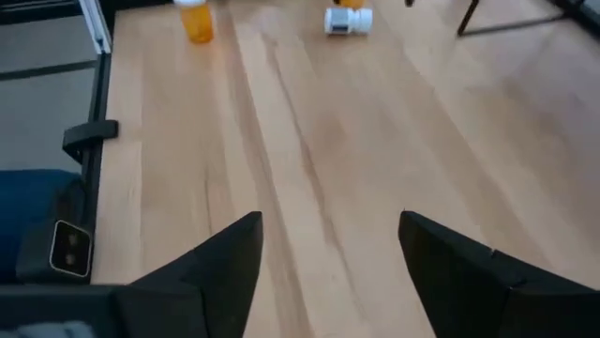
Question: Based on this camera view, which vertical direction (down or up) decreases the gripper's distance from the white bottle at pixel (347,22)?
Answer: Up

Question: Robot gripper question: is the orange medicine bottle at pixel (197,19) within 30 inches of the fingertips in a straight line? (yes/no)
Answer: Yes

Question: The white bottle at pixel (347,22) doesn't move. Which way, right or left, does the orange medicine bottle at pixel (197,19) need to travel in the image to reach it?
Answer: Right

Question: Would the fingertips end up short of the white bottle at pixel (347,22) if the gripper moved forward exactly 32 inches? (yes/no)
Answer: No

